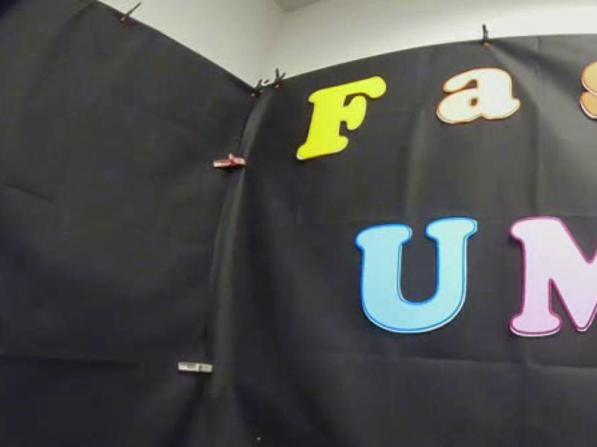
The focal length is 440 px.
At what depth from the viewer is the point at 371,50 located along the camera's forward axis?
62.01 inches

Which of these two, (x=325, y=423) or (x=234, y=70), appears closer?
(x=325, y=423)

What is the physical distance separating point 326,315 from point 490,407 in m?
0.498

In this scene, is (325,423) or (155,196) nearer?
(325,423)

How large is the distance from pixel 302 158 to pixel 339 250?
41.5 centimetres

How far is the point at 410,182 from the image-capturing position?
1155 millimetres

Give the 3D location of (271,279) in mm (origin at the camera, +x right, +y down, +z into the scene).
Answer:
(-78, 177, 1269)

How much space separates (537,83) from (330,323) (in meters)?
0.982

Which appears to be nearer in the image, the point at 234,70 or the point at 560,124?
the point at 560,124

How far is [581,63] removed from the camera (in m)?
1.093

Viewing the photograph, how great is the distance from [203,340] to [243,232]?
390 millimetres

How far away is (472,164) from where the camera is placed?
1086 millimetres

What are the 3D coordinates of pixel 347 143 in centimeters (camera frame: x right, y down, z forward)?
(13.3, -28.0, 134.6)

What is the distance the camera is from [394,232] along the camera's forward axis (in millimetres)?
1106

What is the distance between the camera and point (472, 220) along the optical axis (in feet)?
3.306

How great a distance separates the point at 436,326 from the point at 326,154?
2.331 ft

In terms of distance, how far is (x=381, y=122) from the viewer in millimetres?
1323

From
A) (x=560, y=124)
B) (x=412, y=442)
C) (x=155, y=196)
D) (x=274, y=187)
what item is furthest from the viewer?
(x=274, y=187)

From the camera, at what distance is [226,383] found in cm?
121.2

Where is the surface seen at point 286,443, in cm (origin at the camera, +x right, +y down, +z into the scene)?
(-8.0, 65.8, 107.1)

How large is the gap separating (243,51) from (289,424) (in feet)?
5.320

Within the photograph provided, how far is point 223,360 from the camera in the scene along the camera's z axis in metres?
1.238

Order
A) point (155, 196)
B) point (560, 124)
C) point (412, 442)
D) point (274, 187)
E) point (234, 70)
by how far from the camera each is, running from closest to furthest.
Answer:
point (412, 442) < point (560, 124) < point (155, 196) < point (274, 187) < point (234, 70)
